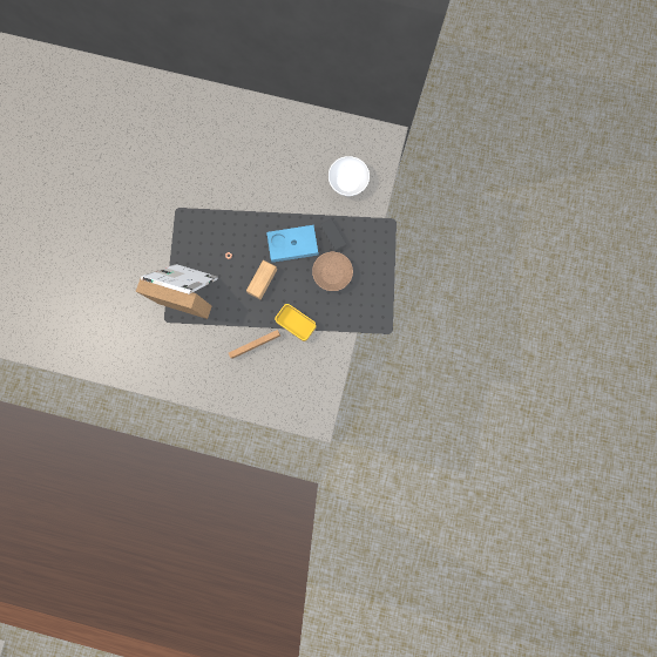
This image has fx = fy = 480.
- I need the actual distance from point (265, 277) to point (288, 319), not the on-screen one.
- 10.4 centimeters
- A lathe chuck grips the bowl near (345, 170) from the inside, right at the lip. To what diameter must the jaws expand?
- 8.9 centimeters
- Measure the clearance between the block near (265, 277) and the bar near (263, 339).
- 8.0 centimeters
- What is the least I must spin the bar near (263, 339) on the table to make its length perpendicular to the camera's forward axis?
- 26°
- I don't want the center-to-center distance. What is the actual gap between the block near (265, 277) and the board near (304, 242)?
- 0.9 centimeters
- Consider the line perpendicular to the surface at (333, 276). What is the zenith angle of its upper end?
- 1°
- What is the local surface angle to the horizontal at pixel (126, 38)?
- 90°
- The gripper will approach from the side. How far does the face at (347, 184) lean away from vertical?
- 88°
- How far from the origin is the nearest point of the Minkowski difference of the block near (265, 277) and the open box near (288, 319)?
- 5.4 centimeters
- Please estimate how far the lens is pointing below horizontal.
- 82°
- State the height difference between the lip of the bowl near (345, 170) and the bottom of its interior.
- 2.4 centimeters
